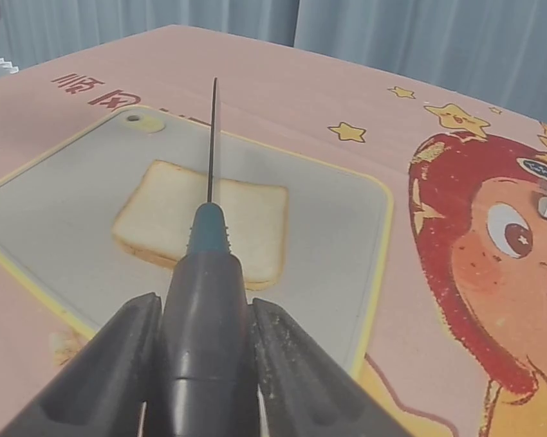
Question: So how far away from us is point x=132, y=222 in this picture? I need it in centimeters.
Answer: 18.1 cm

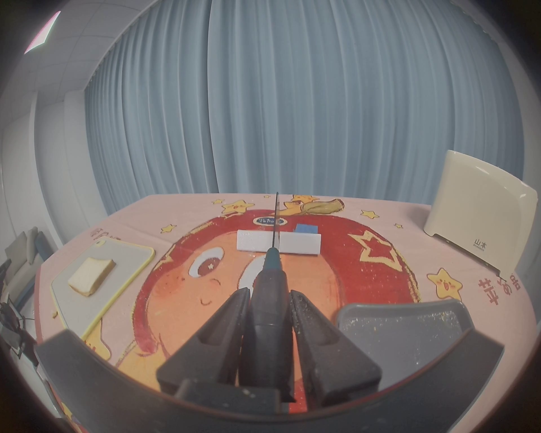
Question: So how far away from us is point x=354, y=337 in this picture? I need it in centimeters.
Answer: 8.6 cm

